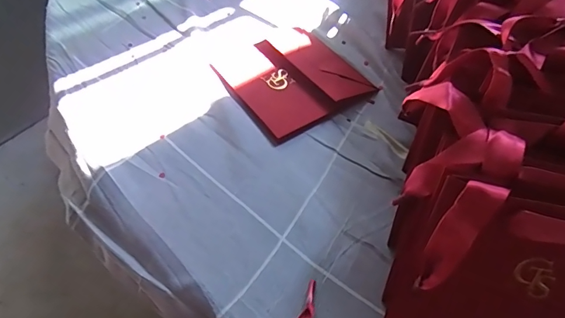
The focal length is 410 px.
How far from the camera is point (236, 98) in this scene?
1.418 ft

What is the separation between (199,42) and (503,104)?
347mm

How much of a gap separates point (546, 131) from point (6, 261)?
4.784 feet

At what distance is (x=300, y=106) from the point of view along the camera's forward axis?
43.0 cm

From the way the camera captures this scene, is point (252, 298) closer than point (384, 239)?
Yes

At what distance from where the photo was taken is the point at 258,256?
1.083 ft

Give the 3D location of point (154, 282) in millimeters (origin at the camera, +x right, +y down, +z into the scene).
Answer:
(-99, 96, 316)

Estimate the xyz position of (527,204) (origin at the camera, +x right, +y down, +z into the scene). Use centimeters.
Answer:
(13.4, 2.5, 22.2)

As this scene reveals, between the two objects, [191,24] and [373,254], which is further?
[191,24]

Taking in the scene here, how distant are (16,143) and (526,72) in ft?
5.679

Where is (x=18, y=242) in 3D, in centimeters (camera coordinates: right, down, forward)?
(-82.8, 26.1, 127.7)

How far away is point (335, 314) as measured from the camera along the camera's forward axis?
1.006ft

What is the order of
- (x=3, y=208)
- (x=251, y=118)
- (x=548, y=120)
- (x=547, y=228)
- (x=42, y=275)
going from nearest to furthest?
(x=547, y=228) → (x=548, y=120) → (x=251, y=118) → (x=42, y=275) → (x=3, y=208)

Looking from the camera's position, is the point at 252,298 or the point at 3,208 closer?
the point at 252,298

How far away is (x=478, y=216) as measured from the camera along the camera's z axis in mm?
220

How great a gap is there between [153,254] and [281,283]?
10.3 cm

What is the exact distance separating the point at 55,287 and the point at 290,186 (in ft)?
3.764

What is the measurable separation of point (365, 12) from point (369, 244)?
1.160 feet

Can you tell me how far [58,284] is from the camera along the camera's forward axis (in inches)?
48.30

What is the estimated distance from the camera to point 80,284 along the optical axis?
1220 mm

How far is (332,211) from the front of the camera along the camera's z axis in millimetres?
361

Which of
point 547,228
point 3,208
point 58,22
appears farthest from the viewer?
point 3,208

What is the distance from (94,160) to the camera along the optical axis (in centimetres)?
38.5
